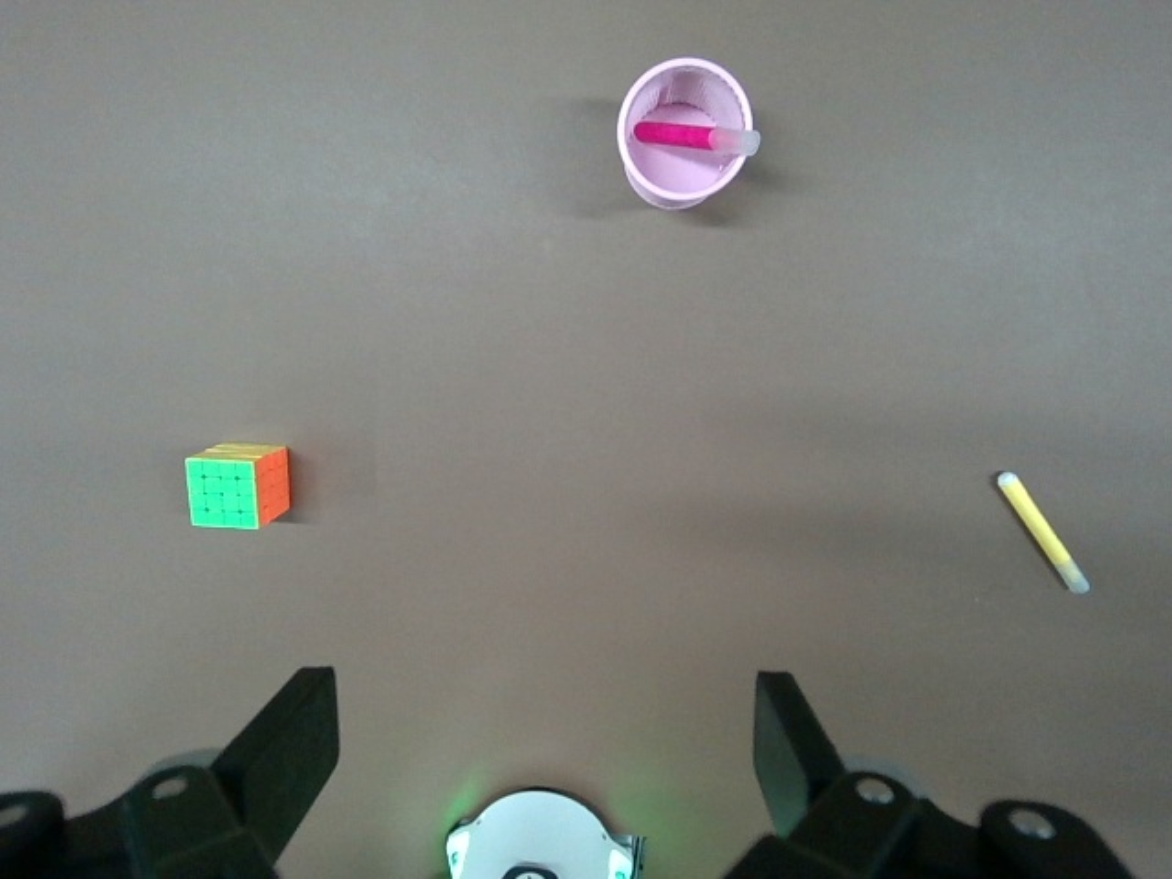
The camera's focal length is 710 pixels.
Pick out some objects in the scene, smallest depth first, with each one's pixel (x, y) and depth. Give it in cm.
1. pink marker: [729, 141]; 47.0 cm
2. pink cup: [685, 90]; 51.9 cm
3. rubik's cube: [233, 486]; 59.4 cm
4. yellow marker: [1009, 484]; 60.4 cm

